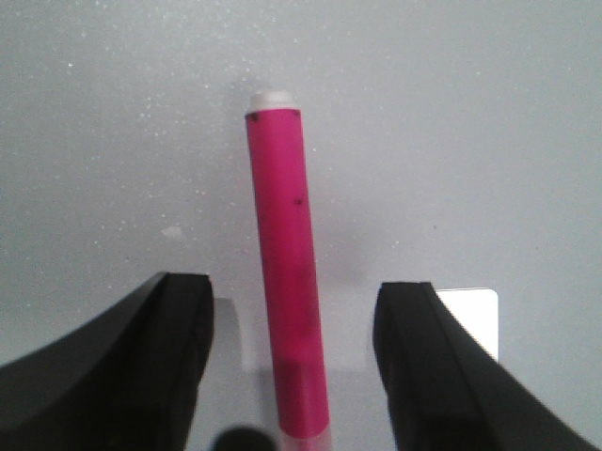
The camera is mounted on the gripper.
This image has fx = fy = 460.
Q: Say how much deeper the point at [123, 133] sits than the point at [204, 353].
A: roughly 26mm
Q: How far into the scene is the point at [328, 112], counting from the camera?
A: roughly 140mm
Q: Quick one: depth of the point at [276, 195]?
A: roughly 125mm
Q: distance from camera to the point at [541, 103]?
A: roughly 144mm
